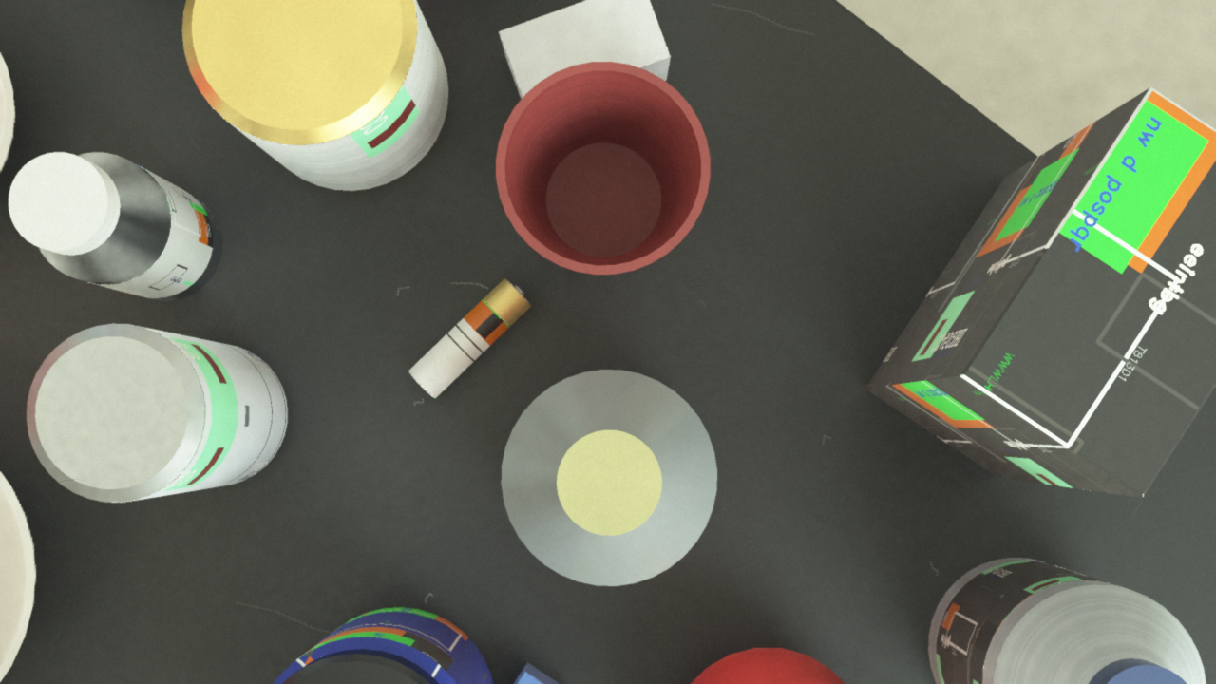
If I'm looking through this camera, how far away is the bottle at column 116, row 224?
(1) 235 mm (2) 1121 mm (3) 513 mm (4) 2450 mm
=> (3)
Can you tell how far the surface at column 678, row 478 is from the camera?
(1) 2370 mm (2) 494 mm (3) 1082 mm
=> (2)
Is the can at column 323, row 83 less than 750 mm out from the lens?
(1) Yes (2) No
=> (1)
Looking at this photo, is the battery at column 469, row 338 or the box at column 1075, row 310 farther from where the picture was taken?
(1) the battery (2) the box
=> (1)
What's the depth of the surface at column 453, row 622 in this frame?
(1) 388 mm (2) 966 mm (3) 1523 mm (4) 612 mm
=> (4)
Is the surface at column 1073, row 167 more in the foreground than the surface at column 996, row 9?
(1) Yes (2) No
=> (1)
What's the camera's distance to the surface at column 282, row 92?
(1) 961 mm (2) 511 mm
=> (2)
